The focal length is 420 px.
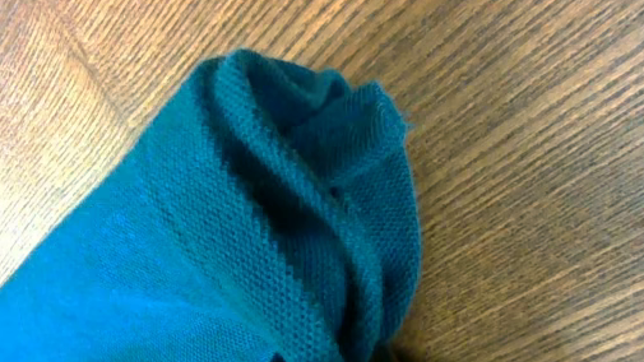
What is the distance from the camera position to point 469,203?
0.319 ft

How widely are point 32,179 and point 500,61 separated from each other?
16.7 centimetres

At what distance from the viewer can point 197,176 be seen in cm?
7.7

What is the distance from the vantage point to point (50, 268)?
0.13 metres

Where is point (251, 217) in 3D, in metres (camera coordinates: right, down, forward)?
(-0.012, 0.007, 0.075)

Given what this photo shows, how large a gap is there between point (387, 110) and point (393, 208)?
2.1 cm

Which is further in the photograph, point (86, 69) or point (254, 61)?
point (86, 69)

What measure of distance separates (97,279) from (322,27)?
0.313 feet

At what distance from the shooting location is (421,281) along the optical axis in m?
0.10

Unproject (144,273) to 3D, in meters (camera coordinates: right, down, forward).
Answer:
(-0.047, 0.025, 0.112)

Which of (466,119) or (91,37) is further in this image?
(91,37)

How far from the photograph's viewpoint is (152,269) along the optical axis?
11.1cm

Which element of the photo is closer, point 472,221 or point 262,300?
point 262,300

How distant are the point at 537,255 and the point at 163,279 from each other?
0.09 meters

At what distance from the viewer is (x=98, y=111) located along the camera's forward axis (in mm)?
143

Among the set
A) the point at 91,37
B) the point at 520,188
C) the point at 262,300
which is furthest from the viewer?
the point at 91,37

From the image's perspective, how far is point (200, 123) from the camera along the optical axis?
0.08 meters

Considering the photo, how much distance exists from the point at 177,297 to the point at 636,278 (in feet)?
0.36

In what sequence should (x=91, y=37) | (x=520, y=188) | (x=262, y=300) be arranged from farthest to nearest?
1. (x=91, y=37)
2. (x=520, y=188)
3. (x=262, y=300)

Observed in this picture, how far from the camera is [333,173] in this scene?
3.28 inches

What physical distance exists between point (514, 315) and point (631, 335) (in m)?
0.02

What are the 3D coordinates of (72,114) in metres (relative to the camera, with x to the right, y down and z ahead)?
(-0.087, -0.023, 0.148)

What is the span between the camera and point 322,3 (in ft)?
0.35
